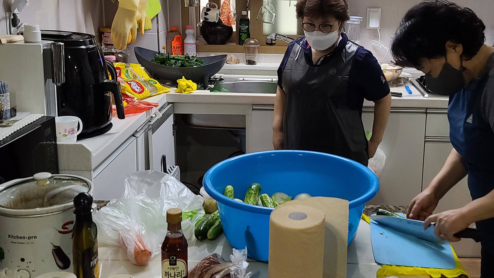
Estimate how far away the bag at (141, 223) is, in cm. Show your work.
Edge pixels: (112, 243), (180, 181)
Real size ≈ 26.1 cm
Size in the image = √((180 − 112)² + (243 − 181)²) = 92 px
Focal length ≈ 570 px
Distance = focal length × real size ÷ size in the image = 570 × 26.1 ÷ 92 = 161.7 cm
